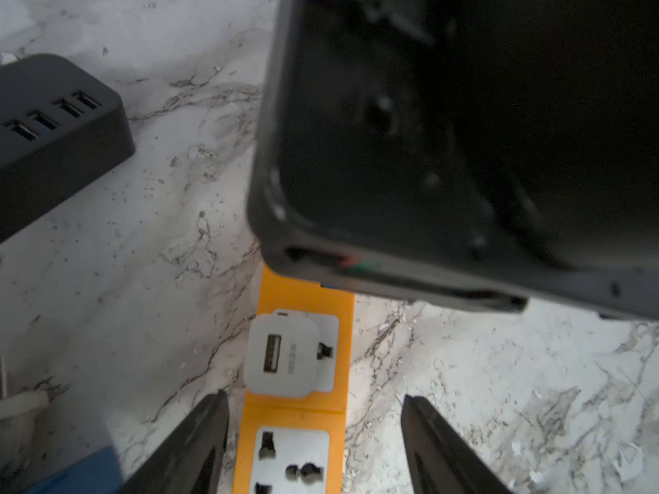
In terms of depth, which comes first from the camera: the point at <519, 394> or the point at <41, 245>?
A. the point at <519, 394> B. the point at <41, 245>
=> B
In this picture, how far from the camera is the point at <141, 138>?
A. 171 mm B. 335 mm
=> A
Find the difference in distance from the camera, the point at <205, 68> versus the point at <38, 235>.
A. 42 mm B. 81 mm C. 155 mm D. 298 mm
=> A
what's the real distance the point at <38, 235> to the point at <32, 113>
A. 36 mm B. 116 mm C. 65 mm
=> C
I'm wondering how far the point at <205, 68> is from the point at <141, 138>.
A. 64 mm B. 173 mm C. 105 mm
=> A
